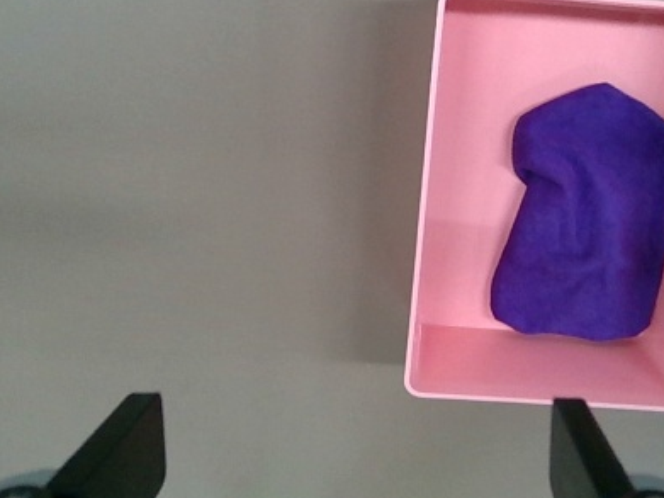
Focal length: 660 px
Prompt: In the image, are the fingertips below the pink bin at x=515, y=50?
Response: Yes

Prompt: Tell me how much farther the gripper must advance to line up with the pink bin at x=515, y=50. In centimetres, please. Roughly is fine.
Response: Roughly 40 cm

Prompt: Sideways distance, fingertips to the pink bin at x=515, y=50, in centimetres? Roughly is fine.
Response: 10 cm right

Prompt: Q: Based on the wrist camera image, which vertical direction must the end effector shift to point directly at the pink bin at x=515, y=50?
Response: Up

